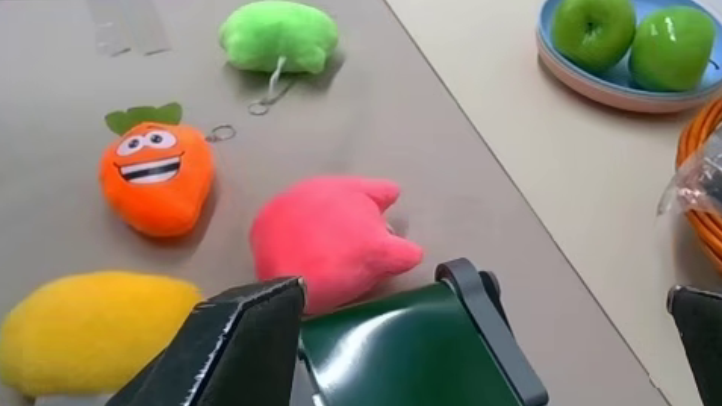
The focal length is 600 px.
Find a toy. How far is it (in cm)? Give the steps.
Location: (323, 232)
Opposite edges: (256, 268), (385, 220)
Span in pixels = sqrt((385 - 256)^2 + (268 - 220)^2) = 138 px
Physical span: about 8.1 cm
Distance = focal length * physical span / span in pixels = 600 * 8.1 / 138 = 35.2 cm
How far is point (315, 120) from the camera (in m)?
0.485
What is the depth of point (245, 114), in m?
0.477
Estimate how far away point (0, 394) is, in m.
0.298
